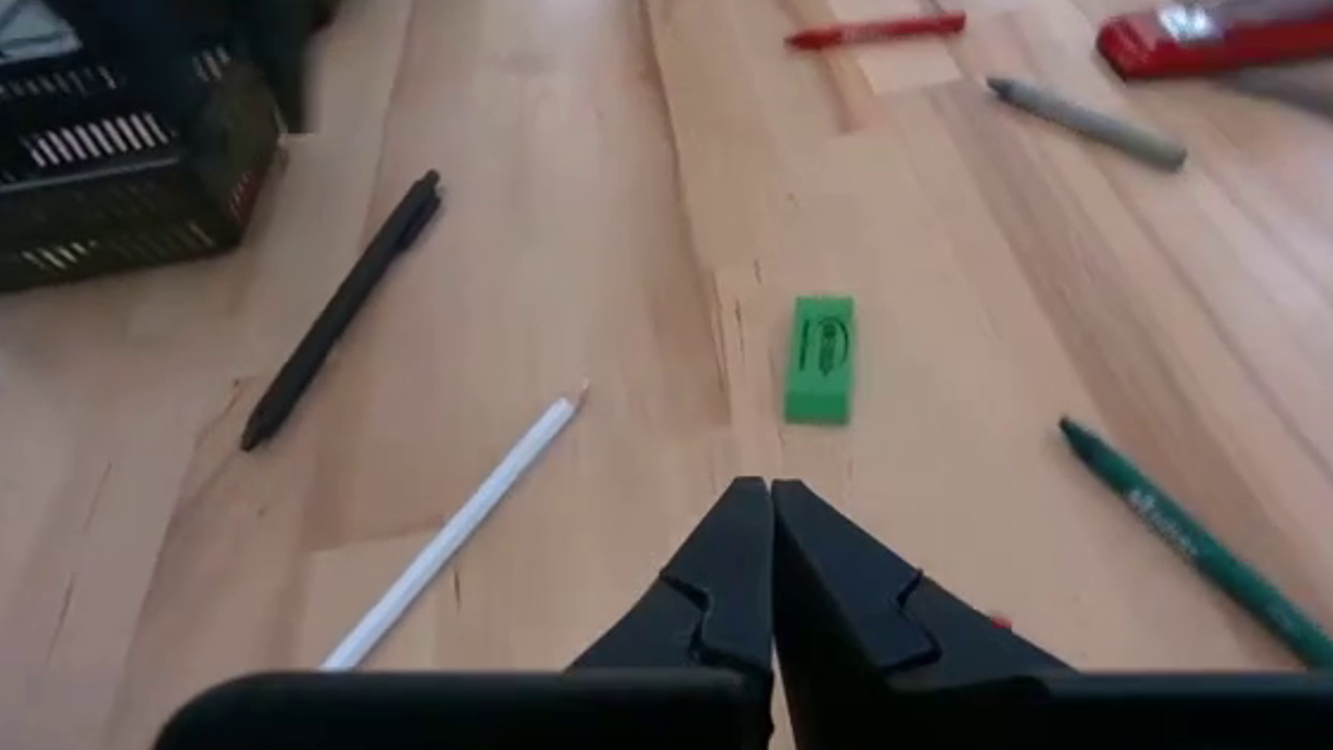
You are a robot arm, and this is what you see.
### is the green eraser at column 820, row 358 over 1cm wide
Yes.

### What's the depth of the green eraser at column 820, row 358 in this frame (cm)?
25.1cm.

